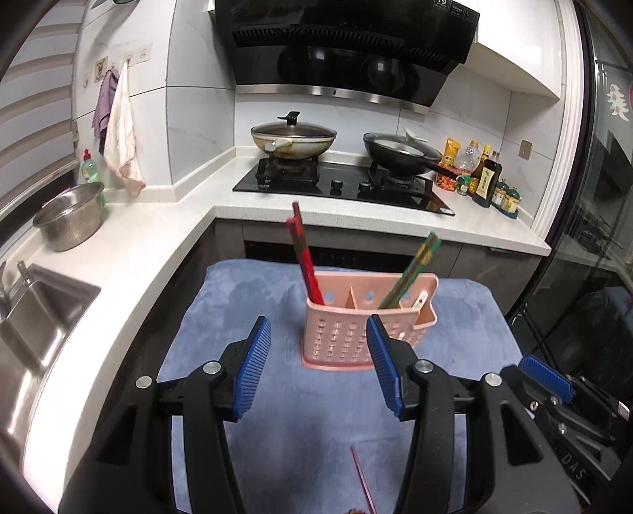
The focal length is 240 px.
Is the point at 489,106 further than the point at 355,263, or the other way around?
the point at 489,106

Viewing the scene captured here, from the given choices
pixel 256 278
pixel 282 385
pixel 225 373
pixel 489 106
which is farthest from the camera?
pixel 489 106

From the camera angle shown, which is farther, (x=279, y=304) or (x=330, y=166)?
(x=330, y=166)

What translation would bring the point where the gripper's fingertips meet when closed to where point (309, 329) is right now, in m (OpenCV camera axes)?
(-0.010, 0.056, 0.166)

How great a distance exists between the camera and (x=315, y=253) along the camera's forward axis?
2.451 ft

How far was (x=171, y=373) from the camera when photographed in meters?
0.30

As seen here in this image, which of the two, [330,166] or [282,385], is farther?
[330,166]

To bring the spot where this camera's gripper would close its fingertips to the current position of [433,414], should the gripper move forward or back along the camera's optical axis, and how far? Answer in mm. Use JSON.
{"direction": "back", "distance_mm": 76}

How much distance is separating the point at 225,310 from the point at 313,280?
0.717 feet

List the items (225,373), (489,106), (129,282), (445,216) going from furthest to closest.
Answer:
(489,106), (445,216), (129,282), (225,373)

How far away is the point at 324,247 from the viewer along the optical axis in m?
0.73

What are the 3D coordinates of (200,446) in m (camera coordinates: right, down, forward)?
(-0.031, 0.050, 0.044)

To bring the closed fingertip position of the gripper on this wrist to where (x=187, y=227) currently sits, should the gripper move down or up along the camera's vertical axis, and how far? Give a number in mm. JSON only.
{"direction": "up", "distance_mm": 105}

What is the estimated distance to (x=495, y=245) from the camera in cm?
68.8

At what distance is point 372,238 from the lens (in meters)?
0.70

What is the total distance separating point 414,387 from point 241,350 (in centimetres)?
6.8

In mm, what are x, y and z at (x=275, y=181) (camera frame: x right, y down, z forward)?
(-141, -258, 800)

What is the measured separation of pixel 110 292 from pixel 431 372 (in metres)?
0.49

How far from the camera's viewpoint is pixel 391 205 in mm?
741

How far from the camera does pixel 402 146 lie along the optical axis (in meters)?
0.92

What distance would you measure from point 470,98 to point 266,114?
104.1cm

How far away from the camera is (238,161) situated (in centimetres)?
101.5

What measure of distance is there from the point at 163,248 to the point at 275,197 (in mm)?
362

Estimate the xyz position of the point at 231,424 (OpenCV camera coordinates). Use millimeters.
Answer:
(-117, 227, 258)

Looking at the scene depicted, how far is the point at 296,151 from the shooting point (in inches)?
29.62

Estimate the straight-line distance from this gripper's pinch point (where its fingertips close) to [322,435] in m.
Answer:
0.24

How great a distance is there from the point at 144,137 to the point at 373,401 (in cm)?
83.6
